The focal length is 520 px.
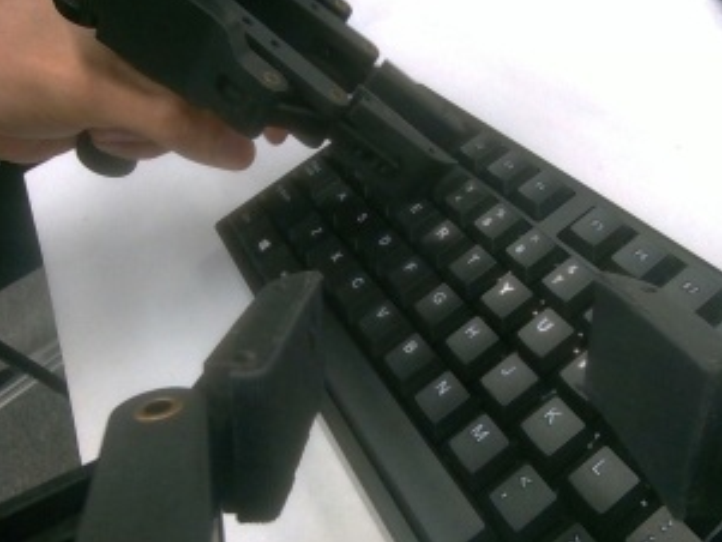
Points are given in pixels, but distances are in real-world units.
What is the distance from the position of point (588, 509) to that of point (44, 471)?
1210mm

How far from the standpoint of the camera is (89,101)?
0.609ft

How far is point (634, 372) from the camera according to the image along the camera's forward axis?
81 millimetres

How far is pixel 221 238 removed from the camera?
0.255 m

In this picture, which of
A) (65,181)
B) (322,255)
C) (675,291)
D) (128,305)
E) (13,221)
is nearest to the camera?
(675,291)

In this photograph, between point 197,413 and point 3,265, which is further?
point 3,265

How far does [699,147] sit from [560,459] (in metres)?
0.153

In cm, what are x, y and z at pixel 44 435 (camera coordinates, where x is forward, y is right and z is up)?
(113.0, -64.7, -33.9)

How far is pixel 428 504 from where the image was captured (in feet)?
0.474

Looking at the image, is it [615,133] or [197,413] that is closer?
[197,413]

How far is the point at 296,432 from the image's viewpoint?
0.084 metres

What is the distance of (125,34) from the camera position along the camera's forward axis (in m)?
0.159

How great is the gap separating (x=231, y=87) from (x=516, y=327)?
11.7cm

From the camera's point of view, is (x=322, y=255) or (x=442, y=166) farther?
(x=322, y=255)

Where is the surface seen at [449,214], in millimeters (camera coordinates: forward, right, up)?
(207, 36, 23)

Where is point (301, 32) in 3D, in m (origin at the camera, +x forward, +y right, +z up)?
(0.200, -0.022, 0.090)

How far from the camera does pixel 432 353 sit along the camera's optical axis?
0.170 meters

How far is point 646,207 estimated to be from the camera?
19.9 centimetres

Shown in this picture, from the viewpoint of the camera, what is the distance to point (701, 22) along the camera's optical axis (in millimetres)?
253

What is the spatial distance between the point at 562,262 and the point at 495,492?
81 millimetres

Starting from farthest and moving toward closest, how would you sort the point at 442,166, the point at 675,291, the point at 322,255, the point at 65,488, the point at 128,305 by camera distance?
the point at 128,305 → the point at 322,255 → the point at 442,166 → the point at 675,291 → the point at 65,488

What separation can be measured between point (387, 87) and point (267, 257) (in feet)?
0.286

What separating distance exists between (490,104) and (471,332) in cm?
15.1
